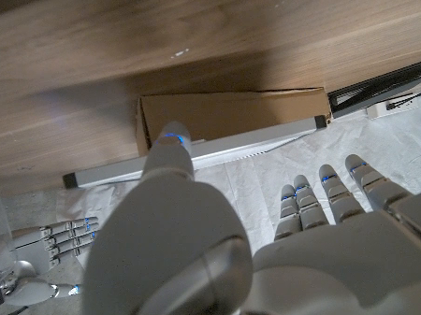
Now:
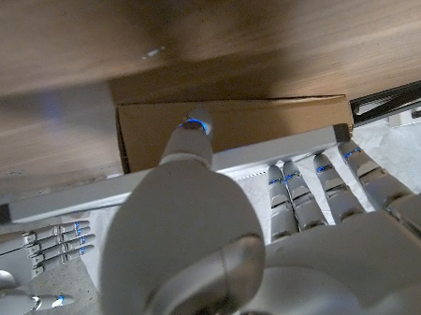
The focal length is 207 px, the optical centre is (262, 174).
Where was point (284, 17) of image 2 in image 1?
[271, 28]
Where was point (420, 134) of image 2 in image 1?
[395, 124]
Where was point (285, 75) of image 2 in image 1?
[272, 70]
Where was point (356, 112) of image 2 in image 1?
[334, 103]
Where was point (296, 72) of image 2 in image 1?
[280, 67]
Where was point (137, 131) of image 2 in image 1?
[156, 117]
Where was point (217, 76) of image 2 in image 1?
[220, 71]
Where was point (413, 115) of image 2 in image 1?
[388, 107]
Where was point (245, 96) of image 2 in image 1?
[240, 89]
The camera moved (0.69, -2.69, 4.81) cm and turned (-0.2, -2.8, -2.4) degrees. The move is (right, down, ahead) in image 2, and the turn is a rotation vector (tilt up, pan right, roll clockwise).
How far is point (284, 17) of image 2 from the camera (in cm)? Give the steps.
Same point in image 1: (271, 28)
Lens distortion: small, but non-square pixels can throw off triangulation
Depth ≈ 10.4 cm
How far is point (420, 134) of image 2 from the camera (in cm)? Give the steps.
Same point in image 1: (395, 124)
Lens distortion: small
Corrected for the turn = (395, 124) rotated by (0.2, 2.8, 2.4) degrees = (412, 128)
Disparity in x = 412 - 420 = -8 px, too small to triangulate
Depth ≈ 71.4 cm
